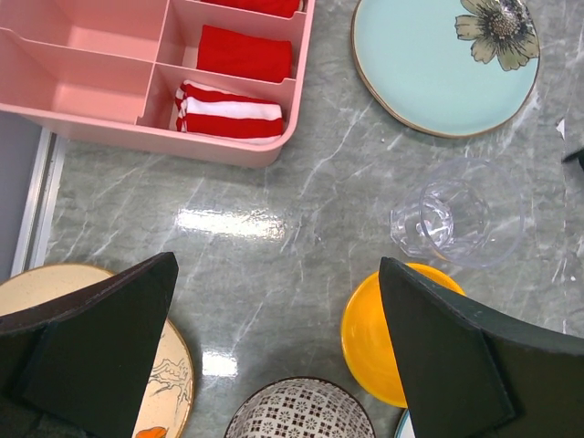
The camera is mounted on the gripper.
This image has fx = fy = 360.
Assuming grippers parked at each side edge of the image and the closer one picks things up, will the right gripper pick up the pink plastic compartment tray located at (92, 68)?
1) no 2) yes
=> 1
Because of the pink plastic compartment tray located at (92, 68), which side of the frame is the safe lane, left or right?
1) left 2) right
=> 2
